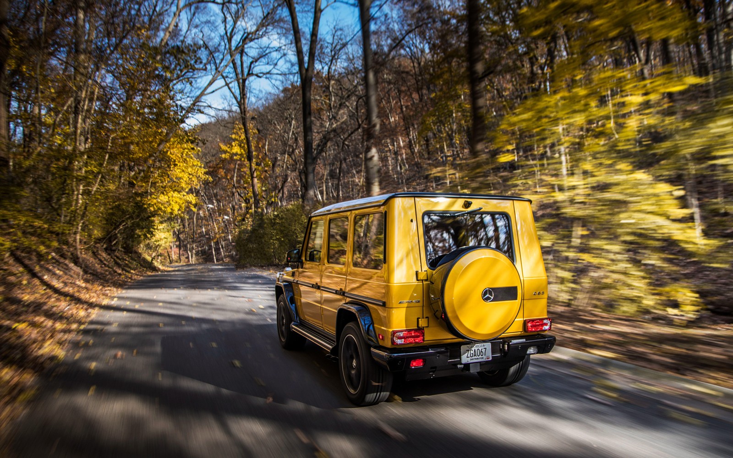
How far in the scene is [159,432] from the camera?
3.67 metres

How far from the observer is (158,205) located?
22.5 m

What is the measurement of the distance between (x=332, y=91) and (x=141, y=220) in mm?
12872

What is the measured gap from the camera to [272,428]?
3.69 metres

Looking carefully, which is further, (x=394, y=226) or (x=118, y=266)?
(x=118, y=266)

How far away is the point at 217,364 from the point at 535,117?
576 cm

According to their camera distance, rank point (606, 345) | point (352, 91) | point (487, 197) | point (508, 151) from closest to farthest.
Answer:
1. point (487, 197)
2. point (606, 345)
3. point (508, 151)
4. point (352, 91)

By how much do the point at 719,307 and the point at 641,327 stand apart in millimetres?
2692

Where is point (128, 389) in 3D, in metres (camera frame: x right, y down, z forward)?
(-2.49, 1.68, 4.73)

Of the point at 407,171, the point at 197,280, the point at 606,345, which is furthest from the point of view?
the point at 407,171

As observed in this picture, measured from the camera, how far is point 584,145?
21.7 ft

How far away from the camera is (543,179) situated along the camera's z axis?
7.09m

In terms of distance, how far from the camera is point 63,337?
721 cm

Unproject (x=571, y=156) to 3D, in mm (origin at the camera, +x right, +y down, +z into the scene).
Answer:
(3082, -1085, 6785)

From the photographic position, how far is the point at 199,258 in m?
63.5

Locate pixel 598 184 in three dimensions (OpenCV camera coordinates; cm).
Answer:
(330, -63, 641)

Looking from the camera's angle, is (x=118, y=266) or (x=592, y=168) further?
(x=118, y=266)

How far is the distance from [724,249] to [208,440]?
6.60 metres

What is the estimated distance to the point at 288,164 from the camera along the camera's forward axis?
125 ft

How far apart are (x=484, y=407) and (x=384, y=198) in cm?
208

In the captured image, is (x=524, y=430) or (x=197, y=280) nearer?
(x=524, y=430)

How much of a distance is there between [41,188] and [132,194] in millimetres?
7410

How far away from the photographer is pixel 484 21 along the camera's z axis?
31.9 ft
